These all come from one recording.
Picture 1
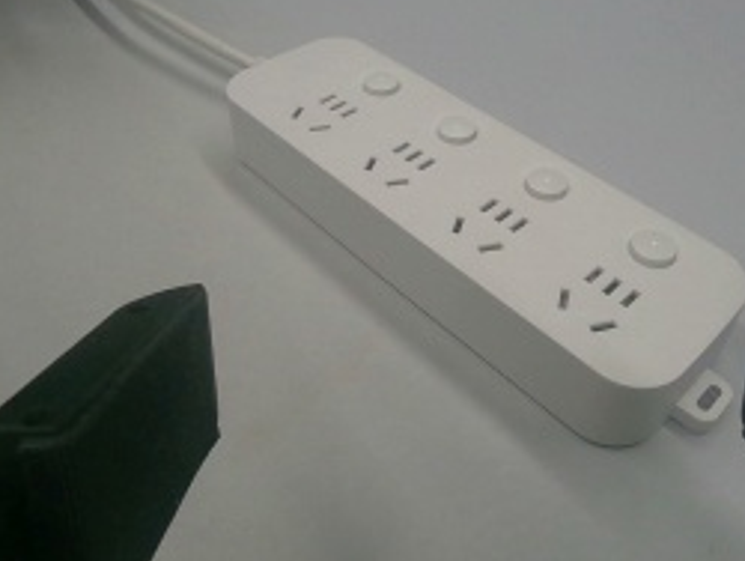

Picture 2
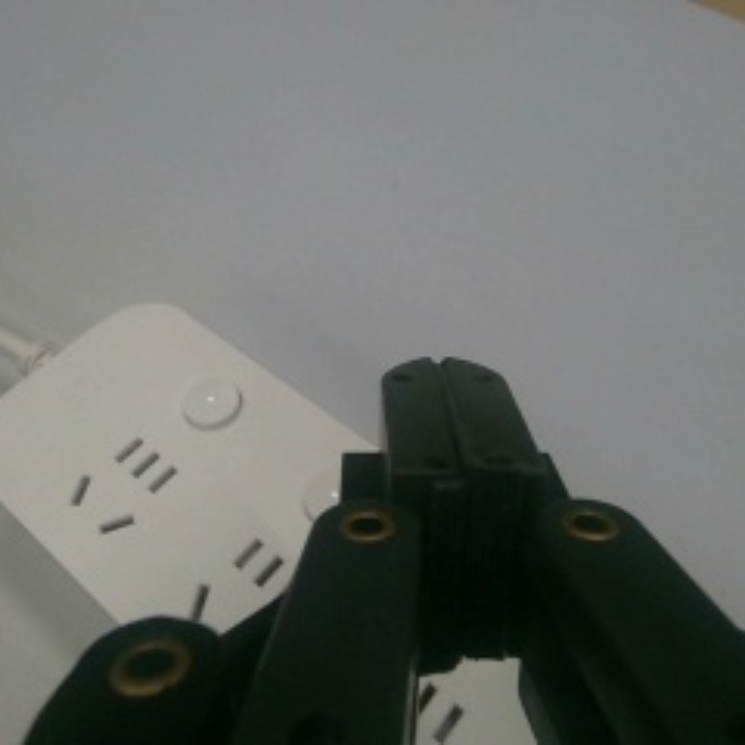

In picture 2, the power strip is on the left.
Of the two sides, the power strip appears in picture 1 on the right.
